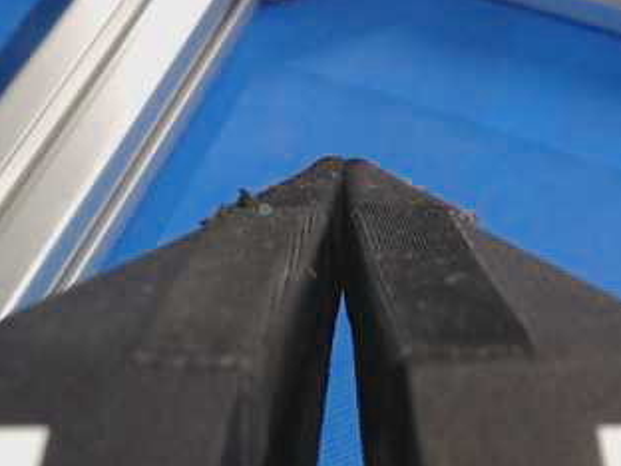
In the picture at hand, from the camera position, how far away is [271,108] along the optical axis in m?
0.306

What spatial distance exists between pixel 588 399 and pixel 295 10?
262 millimetres

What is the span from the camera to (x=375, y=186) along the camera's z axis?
0.137 meters

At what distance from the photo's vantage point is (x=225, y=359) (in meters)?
0.079

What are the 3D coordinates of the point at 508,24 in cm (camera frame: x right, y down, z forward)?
(5.2, -5.4, 32.8)

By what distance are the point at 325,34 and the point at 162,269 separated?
0.747ft

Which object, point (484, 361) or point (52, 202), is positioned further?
point (52, 202)

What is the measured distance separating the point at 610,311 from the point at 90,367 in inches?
1.40

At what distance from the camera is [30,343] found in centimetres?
8.2

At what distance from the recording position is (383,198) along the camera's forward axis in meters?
0.131

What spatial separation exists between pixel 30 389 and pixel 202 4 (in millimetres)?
225

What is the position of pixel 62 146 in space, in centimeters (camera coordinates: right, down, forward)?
(-5.2, -1.8, 26.5)

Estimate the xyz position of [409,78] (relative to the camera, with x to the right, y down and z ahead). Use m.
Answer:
(0.025, -0.039, 0.315)

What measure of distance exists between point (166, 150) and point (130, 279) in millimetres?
195

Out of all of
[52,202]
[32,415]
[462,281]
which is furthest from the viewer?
[52,202]

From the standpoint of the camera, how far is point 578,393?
0.245 ft

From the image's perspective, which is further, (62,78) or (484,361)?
(62,78)

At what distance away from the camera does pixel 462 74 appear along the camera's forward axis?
0.317 m

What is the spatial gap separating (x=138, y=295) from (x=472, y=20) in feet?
0.816

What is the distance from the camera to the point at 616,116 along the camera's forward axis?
0.312 m

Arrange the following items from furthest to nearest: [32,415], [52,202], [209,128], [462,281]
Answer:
[209,128]
[52,202]
[462,281]
[32,415]

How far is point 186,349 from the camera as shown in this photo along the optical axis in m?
0.081

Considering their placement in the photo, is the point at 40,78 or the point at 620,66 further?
the point at 620,66
